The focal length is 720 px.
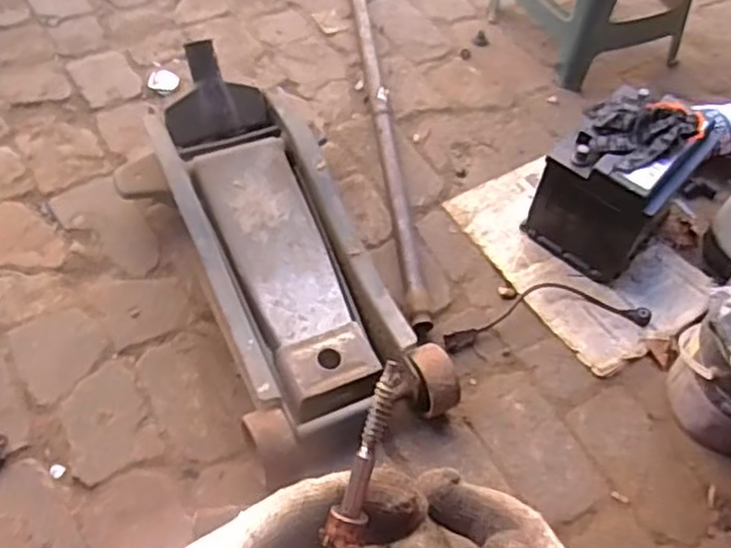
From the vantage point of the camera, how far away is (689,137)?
0.98 m

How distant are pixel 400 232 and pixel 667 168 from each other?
0.38 metres

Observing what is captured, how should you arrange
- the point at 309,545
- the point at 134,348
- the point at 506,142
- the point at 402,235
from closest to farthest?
the point at 309,545, the point at 134,348, the point at 402,235, the point at 506,142

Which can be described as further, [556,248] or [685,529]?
[556,248]

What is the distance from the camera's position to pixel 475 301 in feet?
3.43

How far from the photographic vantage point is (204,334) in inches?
38.59

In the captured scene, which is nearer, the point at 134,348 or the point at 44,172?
the point at 134,348

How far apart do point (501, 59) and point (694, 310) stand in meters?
0.61

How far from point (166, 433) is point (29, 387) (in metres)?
0.18

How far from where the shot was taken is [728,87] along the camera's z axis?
1.36 meters

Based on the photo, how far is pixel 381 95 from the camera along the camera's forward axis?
1.25 metres

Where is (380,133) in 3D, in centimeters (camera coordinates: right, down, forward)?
(2.5, -23.1, 119.2)

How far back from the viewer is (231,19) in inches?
54.89

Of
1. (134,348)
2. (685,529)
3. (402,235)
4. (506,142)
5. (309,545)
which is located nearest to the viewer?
(309,545)

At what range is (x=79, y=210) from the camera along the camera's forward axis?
3.564 feet

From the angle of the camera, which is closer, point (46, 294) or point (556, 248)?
point (46, 294)

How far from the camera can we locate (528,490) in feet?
2.91

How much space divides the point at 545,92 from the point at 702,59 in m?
0.34

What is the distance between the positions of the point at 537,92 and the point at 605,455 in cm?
69.4

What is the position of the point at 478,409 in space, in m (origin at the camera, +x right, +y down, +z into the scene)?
(0.149, 0.179, 0.948)

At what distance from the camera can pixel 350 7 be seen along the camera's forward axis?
140.8 cm

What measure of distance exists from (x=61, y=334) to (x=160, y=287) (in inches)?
5.58

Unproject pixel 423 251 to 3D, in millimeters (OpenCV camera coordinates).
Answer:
(88, -33, 1089)
